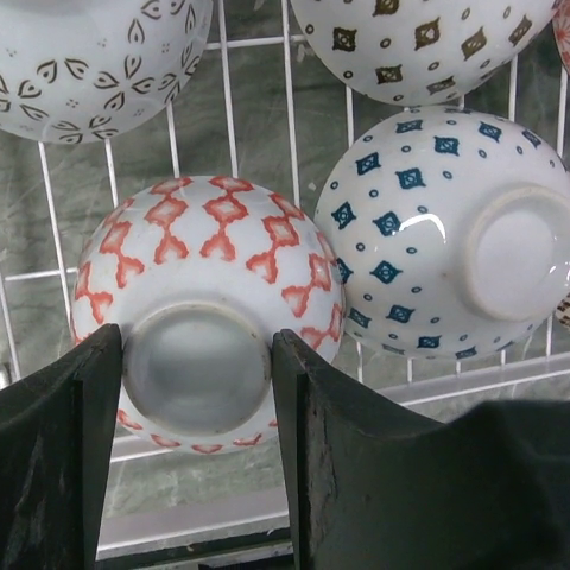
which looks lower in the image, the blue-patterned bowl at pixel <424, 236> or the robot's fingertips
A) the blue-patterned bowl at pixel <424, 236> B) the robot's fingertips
B
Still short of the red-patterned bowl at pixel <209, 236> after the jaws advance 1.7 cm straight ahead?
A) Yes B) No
A
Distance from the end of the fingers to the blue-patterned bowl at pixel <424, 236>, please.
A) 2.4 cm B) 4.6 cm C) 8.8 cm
C
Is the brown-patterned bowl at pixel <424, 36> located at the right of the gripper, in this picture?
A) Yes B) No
A
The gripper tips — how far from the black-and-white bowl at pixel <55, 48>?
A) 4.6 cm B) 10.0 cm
B
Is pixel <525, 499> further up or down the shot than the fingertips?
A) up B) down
B
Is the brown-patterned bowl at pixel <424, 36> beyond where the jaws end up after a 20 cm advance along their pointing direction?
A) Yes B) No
B
